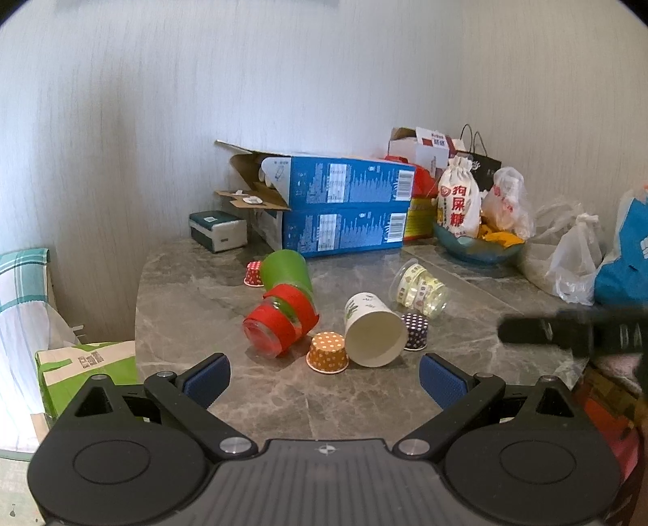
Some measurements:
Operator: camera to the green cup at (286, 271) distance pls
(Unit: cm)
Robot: 41.0 centimetres, roughly.
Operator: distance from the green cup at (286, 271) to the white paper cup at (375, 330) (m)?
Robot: That's roughly 0.155 metres.
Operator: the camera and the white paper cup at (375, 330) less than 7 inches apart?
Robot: No.
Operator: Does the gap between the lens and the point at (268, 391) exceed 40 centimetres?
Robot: No.
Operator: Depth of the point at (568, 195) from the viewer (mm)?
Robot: That's 729 millimetres.
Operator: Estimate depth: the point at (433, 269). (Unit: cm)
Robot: The camera is 61.4 centimetres from the point at (433, 269).
